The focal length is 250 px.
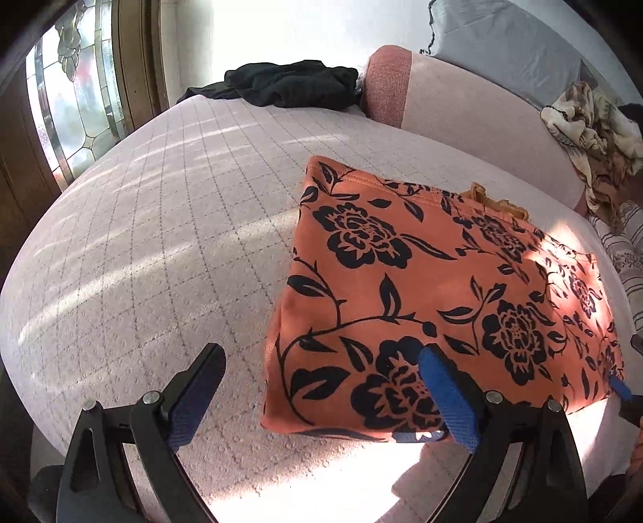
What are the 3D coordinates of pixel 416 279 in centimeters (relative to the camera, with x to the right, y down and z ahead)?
(6.8, 0.2, 16.6)

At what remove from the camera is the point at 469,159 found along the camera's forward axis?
0.414 meters

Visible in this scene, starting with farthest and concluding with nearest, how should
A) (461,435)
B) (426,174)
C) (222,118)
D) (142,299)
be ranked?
(222,118)
(426,174)
(142,299)
(461,435)

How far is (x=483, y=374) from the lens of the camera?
0.124 meters

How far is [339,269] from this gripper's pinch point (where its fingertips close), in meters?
0.051

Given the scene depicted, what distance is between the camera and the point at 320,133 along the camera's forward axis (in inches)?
14.15

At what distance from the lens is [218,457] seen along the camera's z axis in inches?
3.99

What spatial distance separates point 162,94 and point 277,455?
1184mm

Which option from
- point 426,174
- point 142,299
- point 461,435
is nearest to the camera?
point 461,435

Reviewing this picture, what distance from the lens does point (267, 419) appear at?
0.102 m

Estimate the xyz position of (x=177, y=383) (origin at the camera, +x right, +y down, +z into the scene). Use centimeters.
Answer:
(-5.3, 3.9, 7.4)

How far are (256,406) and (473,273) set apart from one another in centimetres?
18.7

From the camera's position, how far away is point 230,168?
0.271 m

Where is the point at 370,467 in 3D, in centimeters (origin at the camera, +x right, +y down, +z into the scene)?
(2.8, 10.9, 10.8)

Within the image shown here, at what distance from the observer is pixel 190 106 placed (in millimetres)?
433

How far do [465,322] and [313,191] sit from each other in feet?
0.529

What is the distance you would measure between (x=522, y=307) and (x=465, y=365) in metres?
0.092

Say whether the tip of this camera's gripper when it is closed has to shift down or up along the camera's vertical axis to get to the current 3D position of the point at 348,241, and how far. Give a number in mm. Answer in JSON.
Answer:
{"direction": "up", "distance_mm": 60}

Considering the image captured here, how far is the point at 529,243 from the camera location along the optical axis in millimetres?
226

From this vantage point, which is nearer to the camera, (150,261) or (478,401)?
(478,401)

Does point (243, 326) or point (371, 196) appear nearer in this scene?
point (243, 326)

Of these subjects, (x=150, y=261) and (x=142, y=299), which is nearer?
(x=142, y=299)

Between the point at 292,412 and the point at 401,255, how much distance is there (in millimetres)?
131

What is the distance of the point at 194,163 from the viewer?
10.96 inches

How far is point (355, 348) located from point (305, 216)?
105 millimetres

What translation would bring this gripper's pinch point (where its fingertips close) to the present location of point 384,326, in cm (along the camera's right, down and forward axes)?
(3.8, -0.5, 1.1)

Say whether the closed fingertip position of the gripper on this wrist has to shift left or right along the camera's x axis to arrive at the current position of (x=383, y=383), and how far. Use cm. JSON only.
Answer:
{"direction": "right", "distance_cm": 3.3}
